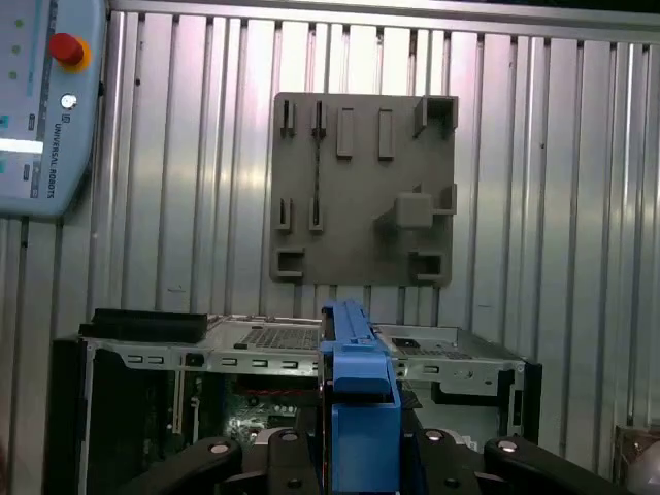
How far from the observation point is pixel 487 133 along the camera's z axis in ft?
1.578

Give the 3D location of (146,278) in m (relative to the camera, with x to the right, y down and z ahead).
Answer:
(-0.209, 0.031, 0.471)

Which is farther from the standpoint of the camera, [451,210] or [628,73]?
[628,73]

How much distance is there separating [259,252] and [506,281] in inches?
11.45

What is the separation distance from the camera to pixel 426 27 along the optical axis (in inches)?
18.94

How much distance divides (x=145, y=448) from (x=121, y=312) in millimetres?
205

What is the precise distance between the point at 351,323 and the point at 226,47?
41.6cm

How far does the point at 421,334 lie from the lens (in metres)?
0.460

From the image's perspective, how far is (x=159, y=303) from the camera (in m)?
0.471

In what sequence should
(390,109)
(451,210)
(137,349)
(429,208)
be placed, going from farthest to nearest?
(390,109) → (451,210) → (429,208) → (137,349)

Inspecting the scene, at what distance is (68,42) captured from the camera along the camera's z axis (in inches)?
16.24

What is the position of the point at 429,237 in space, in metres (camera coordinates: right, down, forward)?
(0.117, -0.017, 0.470)

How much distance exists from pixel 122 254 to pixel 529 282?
476mm

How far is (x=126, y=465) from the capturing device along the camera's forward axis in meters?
0.391

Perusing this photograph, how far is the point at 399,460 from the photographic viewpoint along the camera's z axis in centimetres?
12.3

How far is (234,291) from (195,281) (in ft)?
0.154

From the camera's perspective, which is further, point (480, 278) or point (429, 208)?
point (480, 278)

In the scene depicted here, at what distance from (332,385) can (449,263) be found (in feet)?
1.210

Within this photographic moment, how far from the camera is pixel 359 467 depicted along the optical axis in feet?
0.403

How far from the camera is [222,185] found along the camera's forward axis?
18.63 inches

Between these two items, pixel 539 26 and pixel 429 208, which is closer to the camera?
pixel 429 208

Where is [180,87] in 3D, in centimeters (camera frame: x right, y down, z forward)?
(-17.1, -19.2, 47.4)

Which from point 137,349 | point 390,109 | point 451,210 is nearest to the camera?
point 137,349
